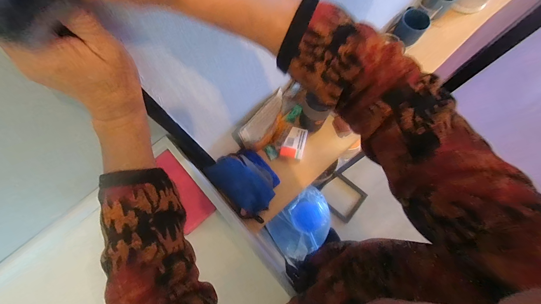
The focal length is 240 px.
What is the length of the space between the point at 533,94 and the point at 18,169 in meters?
1.051

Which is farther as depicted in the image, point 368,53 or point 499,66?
point 499,66

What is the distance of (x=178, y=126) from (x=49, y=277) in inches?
19.99

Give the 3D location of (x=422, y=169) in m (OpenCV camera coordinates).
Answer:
(0.126, 0.014, 0.197)

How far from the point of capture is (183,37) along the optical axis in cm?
25.1

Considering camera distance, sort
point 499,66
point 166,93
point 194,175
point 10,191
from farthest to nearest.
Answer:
point 10,191, point 194,175, point 499,66, point 166,93

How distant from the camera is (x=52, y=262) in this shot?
54.5 cm

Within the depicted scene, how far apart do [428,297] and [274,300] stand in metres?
0.391

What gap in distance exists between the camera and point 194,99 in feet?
1.132

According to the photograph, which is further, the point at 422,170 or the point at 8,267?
the point at 8,267

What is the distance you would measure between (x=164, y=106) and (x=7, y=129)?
59.6 cm

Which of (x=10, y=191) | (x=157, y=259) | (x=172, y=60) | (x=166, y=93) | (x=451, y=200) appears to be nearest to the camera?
(x=451, y=200)

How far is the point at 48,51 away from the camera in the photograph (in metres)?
0.159

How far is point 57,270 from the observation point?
0.552 meters

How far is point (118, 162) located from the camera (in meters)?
0.227

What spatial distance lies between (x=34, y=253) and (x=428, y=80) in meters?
0.782

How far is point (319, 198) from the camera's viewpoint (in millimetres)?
871

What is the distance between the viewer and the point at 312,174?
620mm

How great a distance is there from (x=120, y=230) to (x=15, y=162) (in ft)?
2.102

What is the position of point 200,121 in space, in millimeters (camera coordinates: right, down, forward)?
(-119, -52, 403)

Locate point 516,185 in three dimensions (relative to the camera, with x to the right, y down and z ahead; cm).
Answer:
(17.9, 2.4, 17.2)

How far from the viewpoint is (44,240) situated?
54.5 cm

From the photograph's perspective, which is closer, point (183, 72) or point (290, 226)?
point (183, 72)
